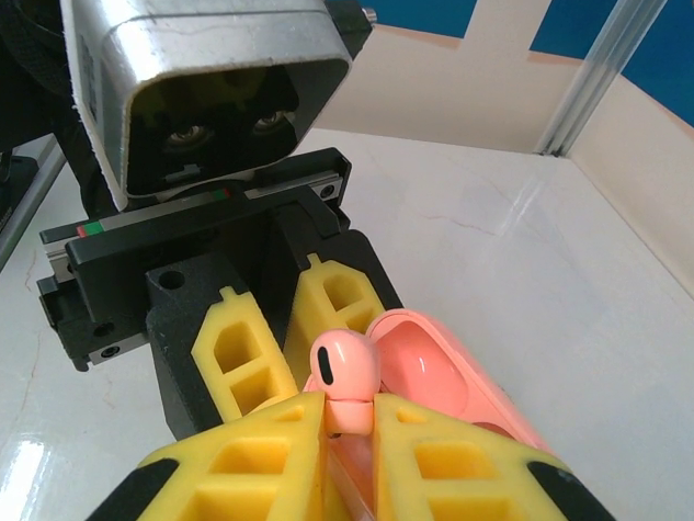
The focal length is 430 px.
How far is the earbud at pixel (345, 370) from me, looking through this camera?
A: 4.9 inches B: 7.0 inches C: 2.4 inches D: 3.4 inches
D
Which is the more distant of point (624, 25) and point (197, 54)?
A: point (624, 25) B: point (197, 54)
A
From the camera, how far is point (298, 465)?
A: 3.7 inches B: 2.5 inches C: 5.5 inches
B
